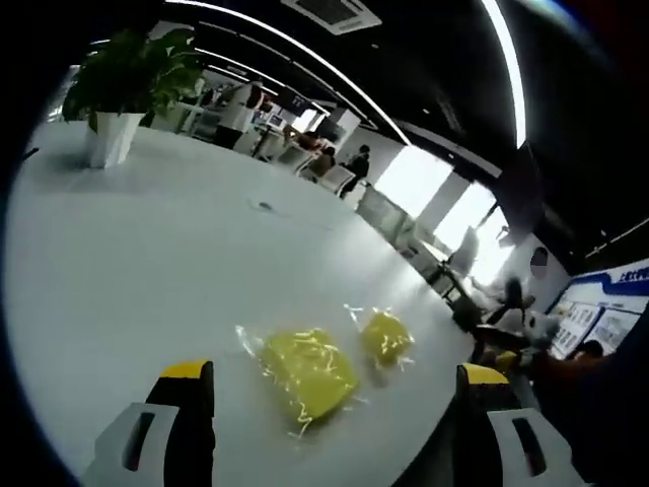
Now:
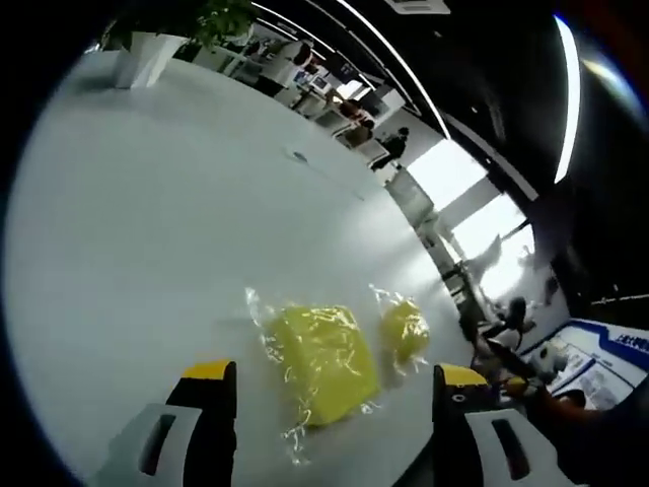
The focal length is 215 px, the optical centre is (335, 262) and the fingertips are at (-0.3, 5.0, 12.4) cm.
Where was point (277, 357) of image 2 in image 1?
[269, 373]
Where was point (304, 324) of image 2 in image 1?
[285, 345]
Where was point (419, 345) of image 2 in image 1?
[402, 348]
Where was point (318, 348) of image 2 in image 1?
[299, 362]
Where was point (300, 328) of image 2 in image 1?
[282, 348]
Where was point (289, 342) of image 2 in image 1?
[275, 360]
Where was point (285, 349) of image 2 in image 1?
[272, 366]
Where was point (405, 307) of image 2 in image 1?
[380, 319]
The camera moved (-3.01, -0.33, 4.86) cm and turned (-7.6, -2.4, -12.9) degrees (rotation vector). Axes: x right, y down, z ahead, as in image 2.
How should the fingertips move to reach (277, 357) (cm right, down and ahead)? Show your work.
Match in image 1: (269, 373)
Lens distortion: too large to triangulate
Depth by eye ≈ 15.6 cm
Right of the camera ≈ -4.7 cm
Down from the camera ≈ 7.6 cm
From the fingertips = (right, down, depth) - fingertips = (-4.7, 7.6, 15.6) - (-0.3, 5.0, 12.4) = (-4.4, 2.6, 3.2) cm
Between the fingers? no
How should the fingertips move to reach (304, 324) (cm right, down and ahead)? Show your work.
Match in image 1: (285, 345)
Lens distortion: too large to triangulate
Depth by eye ≈ 14.6 cm
Right of the camera = (x - centre x) · depth / focal length = (304 - 335) · 14.6 / 215 = -2.1 cm
Down from the camera = (y - centre y) · depth / focal length = (324 - 262) · 14.6 / 215 = 4.2 cm
From the fingertips = (right, down, depth) - fingertips = (-2.1, 4.2, 14.6) - (-0.3, 5.0, 12.4) = (-1.8, -0.8, 2.2) cm
Between the fingers? no
